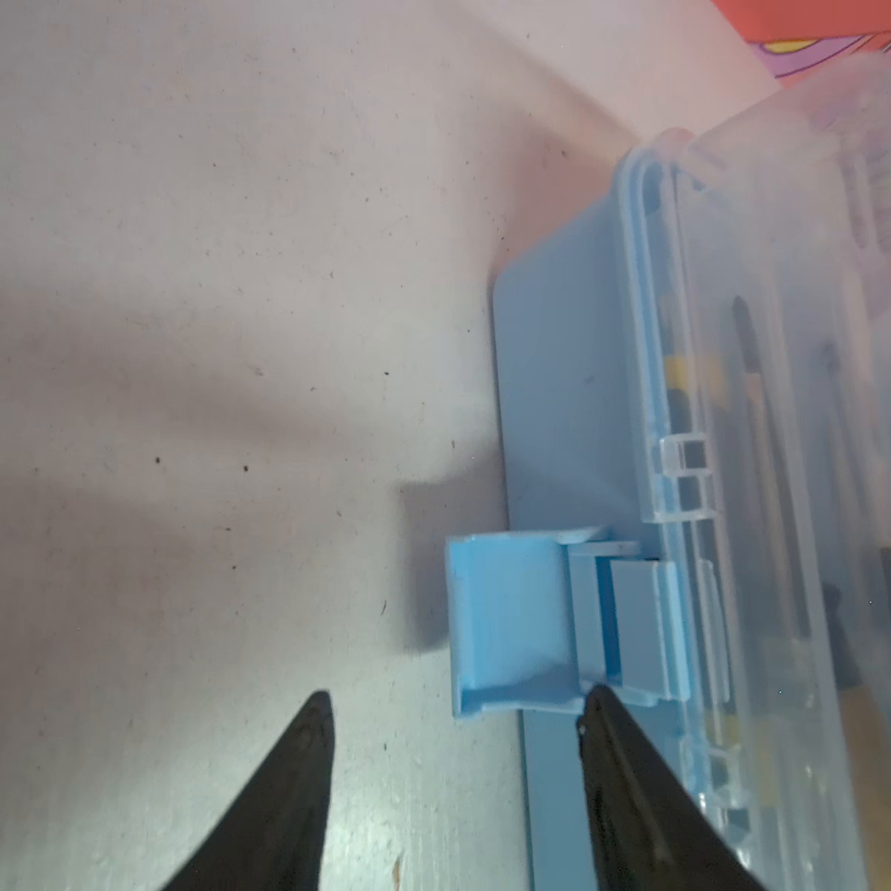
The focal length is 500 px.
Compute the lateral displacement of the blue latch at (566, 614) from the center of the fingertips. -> right: 3.5 centimeters
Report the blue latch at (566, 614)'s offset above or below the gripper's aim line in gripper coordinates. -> down: 2.5 centimeters
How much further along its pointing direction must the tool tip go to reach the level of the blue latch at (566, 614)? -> approx. 5.1 centimeters
